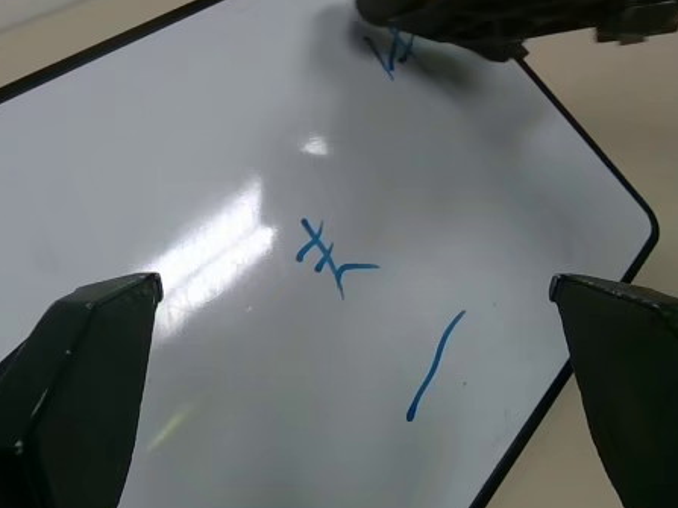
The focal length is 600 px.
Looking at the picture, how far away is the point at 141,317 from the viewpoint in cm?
9.5

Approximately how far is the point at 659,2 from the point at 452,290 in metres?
0.122

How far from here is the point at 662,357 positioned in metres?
0.076

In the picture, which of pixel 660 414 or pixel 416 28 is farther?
pixel 416 28

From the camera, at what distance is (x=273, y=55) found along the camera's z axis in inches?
9.61

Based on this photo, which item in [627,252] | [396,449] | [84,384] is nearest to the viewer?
[84,384]

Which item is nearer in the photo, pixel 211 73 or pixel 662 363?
pixel 662 363

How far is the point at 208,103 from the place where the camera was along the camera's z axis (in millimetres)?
221

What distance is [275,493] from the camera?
187 millimetres

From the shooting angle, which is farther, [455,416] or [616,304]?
[455,416]

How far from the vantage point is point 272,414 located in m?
0.196

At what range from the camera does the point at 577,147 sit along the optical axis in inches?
12.14

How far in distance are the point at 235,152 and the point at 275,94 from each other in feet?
0.112

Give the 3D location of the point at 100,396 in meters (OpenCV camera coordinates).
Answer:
(-0.031, 0.018, 0.076)

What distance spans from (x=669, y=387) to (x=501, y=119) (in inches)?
9.27

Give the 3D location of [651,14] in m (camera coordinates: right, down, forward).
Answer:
(0.102, -0.079, 0.198)

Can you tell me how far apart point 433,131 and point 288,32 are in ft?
0.251

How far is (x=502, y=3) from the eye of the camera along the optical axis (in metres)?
0.203

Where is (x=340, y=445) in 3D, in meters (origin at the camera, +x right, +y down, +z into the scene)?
(0.000, 0.064, 0.202)

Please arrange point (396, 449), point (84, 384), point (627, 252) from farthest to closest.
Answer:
point (627, 252) → point (396, 449) → point (84, 384)

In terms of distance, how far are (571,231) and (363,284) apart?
116 mm

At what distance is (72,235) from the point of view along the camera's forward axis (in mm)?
177
